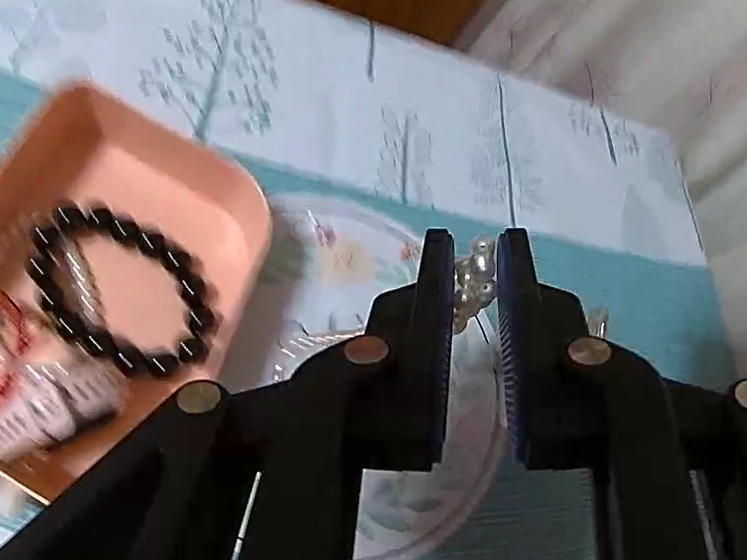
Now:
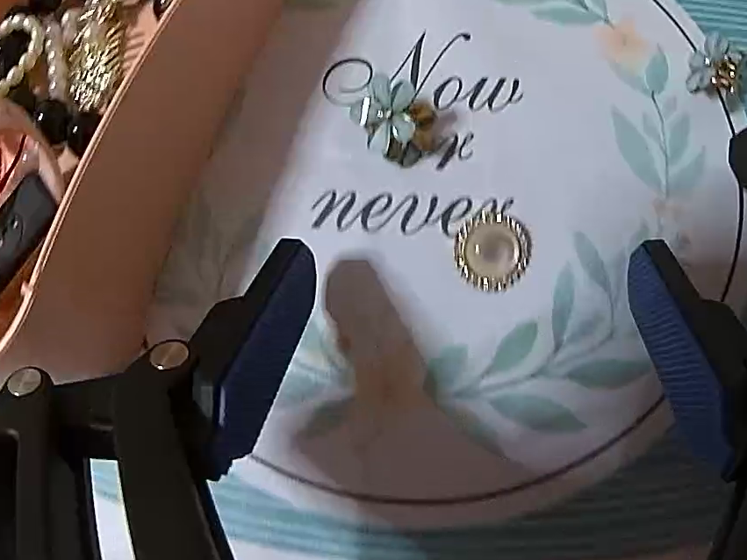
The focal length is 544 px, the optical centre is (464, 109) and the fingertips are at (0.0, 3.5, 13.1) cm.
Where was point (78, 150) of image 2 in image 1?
[126, 373]
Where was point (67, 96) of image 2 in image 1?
[101, 324]
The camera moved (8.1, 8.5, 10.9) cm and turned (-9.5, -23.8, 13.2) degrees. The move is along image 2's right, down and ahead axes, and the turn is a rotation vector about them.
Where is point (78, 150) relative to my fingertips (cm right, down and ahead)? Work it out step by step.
Same point in image 1: (126, 373)
Lens distortion: noticeable, but triangulation still works here
Corrected for the turn = (126, 373) rotated by (9.5, 23.8, -13.2) degrees = (442, 278)
Disparity in x = 442 - 78 = 364 px
Pixels from centre = 442 - 464 = -22 px
Depth = (focal length * move right - pixels from centre * move ahead) / disparity = (544 * 8.1 - (-22) * 10.9) / 364 = (4406.4 - (-239.8)) / 364 = 4646.2 / 364 = 12.8 cm
Right of the camera: about -11.2 cm
Down from the camera: about 1.2 cm
Offset = (right, down, depth) - fingertips = (-11.2, 1.2, 12.8) - (0.0, 3.5, 13.1) = (-11.2, -2.3, -0.3) cm
Would the fingertips close on that exact spot? no
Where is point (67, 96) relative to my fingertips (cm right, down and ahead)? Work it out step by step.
Same point in image 1: (101, 324)
Lens distortion: noticeable, but triangulation still works here
Corrected for the turn = (101, 324) rotated by (9.5, 23.8, -13.2) degrees = (414, 242)
Disparity in x = 414 - 67 = 347 px
Pixels from centre = 414 - 464 = -50 px
Depth = (focal length * move right - pixels from centre * move ahead) / disparity = (544 * 8.1 - (-50) * 10.9) / 347 = (4406.4 - (-545)) / 347 = 4951.4 / 347 = 14.3 cm
Right of the camera: about -13.0 cm
Down from the camera: about -0.4 cm
Offset = (right, down, depth) - fingertips = (-13.0, -0.4, 14.3) - (0.0, 3.5, 13.1) = (-13.0, -3.9, 1.2) cm
Would the fingertips close on that exact spot? no
